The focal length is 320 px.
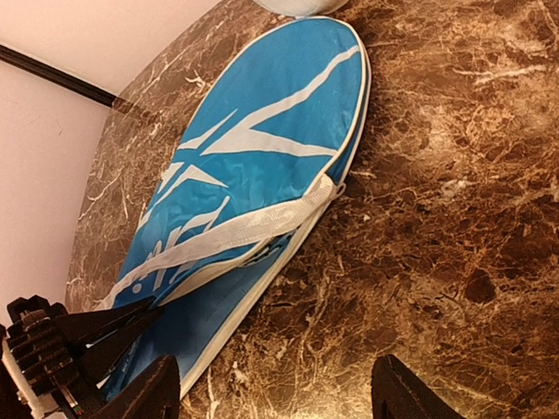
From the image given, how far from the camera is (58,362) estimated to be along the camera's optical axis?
0.149m

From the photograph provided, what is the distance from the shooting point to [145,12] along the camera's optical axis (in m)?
0.518

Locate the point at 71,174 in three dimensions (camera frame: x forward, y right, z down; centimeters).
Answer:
(72.1, -56.2, -9.8)

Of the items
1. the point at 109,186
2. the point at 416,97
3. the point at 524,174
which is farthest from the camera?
the point at 109,186

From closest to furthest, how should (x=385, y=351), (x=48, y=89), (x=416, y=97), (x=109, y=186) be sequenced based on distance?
(x=385, y=351), (x=416, y=97), (x=109, y=186), (x=48, y=89)

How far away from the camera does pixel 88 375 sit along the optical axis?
15.5 centimetres

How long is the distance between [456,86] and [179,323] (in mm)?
271

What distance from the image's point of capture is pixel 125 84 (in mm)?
758

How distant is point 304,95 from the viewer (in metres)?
0.219

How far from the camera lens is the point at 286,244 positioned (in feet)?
0.683

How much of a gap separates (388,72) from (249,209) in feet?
0.453

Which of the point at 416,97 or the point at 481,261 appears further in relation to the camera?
the point at 416,97

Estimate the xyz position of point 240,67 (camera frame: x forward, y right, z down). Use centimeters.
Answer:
(28.1, -3.7, -13.6)

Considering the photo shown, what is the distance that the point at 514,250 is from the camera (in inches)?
4.85

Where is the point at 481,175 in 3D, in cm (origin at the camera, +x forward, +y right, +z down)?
(14.4, 10.7, -1.8)

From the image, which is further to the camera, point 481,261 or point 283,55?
point 283,55

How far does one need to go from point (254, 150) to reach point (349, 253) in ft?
0.331

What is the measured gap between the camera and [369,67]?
0.195m

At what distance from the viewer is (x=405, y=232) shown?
0.544 ft

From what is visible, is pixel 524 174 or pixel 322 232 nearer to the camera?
pixel 524 174

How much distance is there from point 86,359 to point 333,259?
0.172 metres

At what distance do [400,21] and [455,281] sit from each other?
0.638 feet

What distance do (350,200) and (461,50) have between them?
0.128m
